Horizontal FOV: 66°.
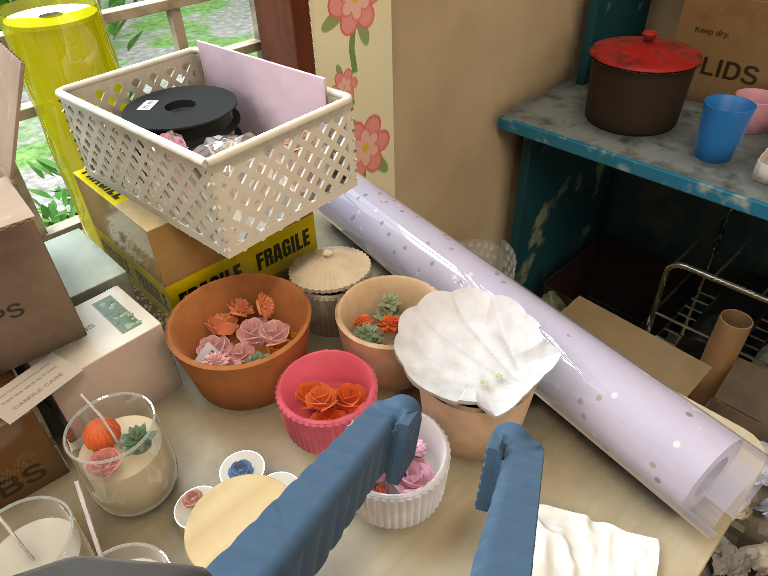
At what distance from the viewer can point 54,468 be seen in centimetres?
50.8

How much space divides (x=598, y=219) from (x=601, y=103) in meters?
0.641

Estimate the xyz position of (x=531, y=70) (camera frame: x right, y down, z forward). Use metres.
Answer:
(0.302, -0.445, 1.212)

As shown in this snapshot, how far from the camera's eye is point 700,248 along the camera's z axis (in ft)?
5.003

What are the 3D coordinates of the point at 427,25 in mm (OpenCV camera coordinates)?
(69, -419, 945)

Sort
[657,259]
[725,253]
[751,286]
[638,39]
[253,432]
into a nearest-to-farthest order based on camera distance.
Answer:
[253,432], [638,39], [751,286], [725,253], [657,259]

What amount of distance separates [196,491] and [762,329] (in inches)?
54.94

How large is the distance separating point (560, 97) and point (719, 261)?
63.5 centimetres

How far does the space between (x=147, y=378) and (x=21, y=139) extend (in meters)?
2.852

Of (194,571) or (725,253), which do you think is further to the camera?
(725,253)

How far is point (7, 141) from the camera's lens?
437 mm

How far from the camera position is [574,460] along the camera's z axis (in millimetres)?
517

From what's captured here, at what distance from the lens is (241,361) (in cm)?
58.3

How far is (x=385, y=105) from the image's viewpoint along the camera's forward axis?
0.950 metres

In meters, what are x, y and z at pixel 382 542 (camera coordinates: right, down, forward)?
(-0.001, 0.199, 0.464)

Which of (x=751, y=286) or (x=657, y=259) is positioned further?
(x=657, y=259)

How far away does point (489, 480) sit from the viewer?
0.331 metres

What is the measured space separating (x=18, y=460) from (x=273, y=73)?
1.364 feet

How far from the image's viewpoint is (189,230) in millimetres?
533

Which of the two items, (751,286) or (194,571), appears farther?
(751,286)

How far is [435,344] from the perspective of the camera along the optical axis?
1.700 ft

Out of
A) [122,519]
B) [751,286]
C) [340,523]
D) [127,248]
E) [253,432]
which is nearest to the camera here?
[340,523]

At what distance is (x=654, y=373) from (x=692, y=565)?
695mm
